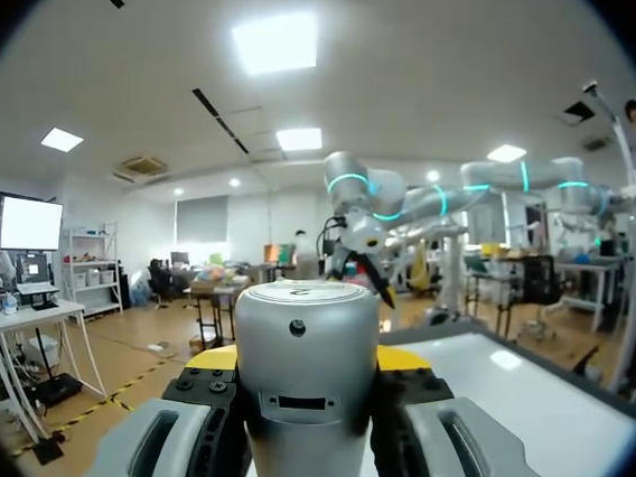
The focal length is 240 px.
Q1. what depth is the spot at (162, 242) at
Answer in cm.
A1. Around 474.1 cm.

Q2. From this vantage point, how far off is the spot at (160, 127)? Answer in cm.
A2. Approximately 218.0 cm.

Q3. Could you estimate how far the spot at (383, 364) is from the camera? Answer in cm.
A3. Somewhere near 8.0 cm.

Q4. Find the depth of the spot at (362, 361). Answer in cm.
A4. It's 7.0 cm away.

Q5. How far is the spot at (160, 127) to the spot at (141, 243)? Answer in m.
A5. Best guess: 3.125 m.

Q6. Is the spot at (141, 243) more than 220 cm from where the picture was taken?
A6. yes

